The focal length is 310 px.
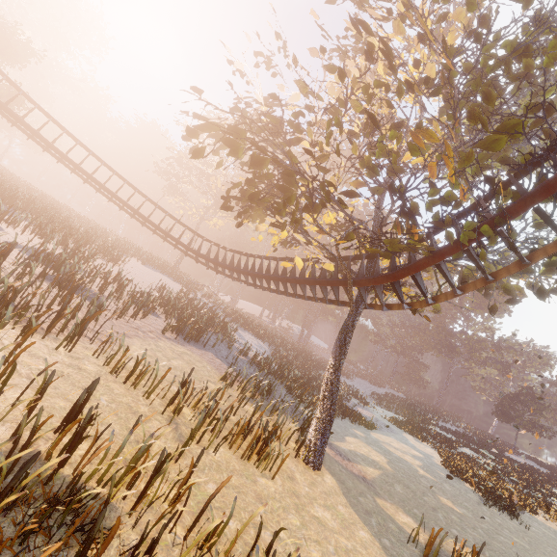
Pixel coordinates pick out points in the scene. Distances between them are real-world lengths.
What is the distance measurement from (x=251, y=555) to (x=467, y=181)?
9.64 metres

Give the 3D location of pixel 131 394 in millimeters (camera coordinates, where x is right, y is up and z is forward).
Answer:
(-3988, -3162, 8592)

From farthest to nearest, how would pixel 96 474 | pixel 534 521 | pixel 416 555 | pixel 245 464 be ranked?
pixel 534 521 > pixel 416 555 > pixel 245 464 > pixel 96 474

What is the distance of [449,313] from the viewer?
193 ft

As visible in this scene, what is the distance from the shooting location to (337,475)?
12045 millimetres

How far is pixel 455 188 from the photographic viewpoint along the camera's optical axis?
773 centimetres

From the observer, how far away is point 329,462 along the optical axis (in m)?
12.9

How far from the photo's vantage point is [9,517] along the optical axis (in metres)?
4.12

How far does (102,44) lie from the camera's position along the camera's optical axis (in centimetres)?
6976

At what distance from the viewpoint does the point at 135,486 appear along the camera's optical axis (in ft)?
19.0

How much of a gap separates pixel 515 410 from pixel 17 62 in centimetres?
6714

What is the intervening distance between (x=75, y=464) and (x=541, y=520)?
24.6m

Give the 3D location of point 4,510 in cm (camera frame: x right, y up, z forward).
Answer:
(-328, -278, 385)

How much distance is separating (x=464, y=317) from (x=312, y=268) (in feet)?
177

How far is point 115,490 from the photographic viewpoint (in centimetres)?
546

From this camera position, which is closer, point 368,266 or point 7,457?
point 7,457

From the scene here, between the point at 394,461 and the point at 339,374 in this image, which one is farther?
the point at 394,461

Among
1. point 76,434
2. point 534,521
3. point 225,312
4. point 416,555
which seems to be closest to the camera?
point 76,434

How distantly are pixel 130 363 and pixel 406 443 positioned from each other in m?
21.0

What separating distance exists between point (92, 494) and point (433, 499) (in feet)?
49.7

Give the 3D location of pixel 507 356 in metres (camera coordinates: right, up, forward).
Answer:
(43.79, -14.78, 57.79)

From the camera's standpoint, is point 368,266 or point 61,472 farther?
point 368,266

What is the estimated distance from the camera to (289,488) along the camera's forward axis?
9.03m
